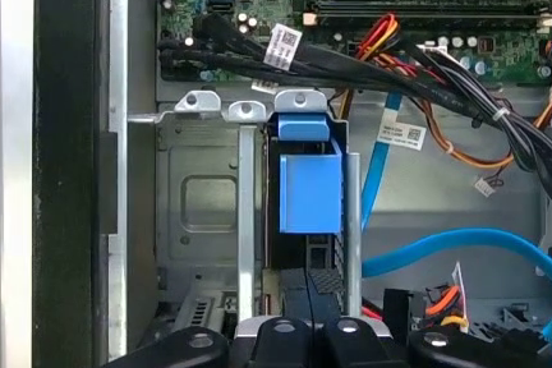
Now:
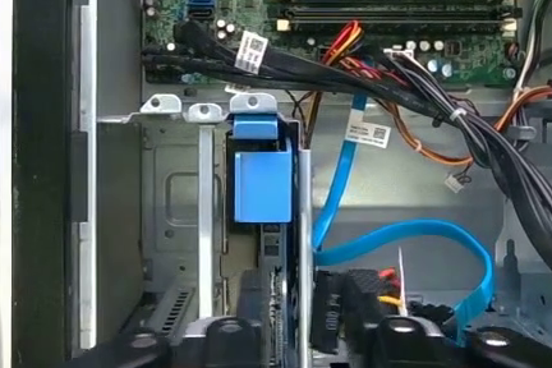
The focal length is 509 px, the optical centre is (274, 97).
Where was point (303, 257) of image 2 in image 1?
[353, 269]
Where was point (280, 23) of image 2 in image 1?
[306, 17]
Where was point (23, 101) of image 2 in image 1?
[46, 98]
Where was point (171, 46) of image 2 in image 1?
[190, 41]
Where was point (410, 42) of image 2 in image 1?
[443, 38]
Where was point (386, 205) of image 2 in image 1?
[413, 209]
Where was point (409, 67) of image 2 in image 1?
[446, 64]
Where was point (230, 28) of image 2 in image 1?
[252, 22]
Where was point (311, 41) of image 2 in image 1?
[338, 36]
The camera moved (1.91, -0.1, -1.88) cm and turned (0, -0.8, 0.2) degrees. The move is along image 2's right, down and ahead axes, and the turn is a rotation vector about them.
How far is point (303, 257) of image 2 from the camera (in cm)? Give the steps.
Match in image 1: (353, 269)
Lens distortion: small
With the camera's turn undone = (353, 269) rotated by (0, 0.8, -0.2) degrees = (361, 269)
Parallax in x = 361 - 303 = 58 px
Pixels from centre = 361 - 274 = 87 px
Depth = (focal length * move right - pixels from centre * move ahead) / parallax = (509 * 1.91 - 87 * (-1.88)) / 58 = (972.19 - (-163.56)) / 58 = 1135.75 / 58 = 19.6 cm
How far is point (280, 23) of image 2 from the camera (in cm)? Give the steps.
Match in image 1: (306, 17)
Lens distortion: small
With the camera's turn undone = (306, 17) rotated by (0, 0.8, -0.2) degrees = (313, 17)
Parallax in x = 313 - 280 = 33 px
Pixels from centre = 313 - 274 = 39 px
Depth = (focal length * move right - pixels from centre * move ahead) / parallax = (509 * 1.91 - 39 * (-1.88)) / 33 = (972.19 - (-73.32)) / 33 = 1045.51 / 33 = 31.7 cm
